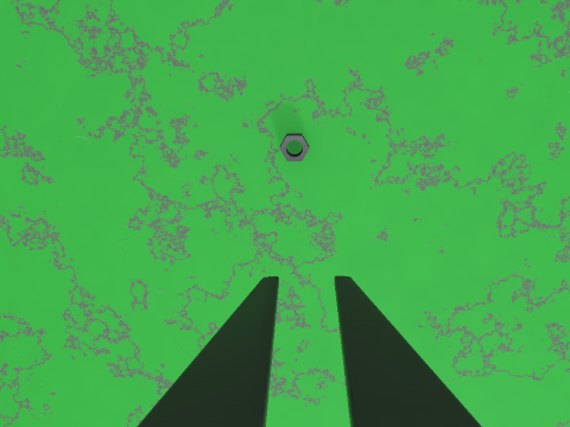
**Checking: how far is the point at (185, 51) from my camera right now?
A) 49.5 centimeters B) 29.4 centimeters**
B

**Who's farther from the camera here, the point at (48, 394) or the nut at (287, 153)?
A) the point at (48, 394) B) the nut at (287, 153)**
A

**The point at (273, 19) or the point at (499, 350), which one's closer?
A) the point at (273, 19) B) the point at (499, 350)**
A

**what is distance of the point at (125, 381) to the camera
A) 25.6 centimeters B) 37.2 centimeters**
B

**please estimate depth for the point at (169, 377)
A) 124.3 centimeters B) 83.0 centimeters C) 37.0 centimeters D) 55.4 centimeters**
C

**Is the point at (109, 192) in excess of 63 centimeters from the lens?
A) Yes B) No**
B

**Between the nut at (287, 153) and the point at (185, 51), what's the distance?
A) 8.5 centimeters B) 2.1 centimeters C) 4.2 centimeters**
A

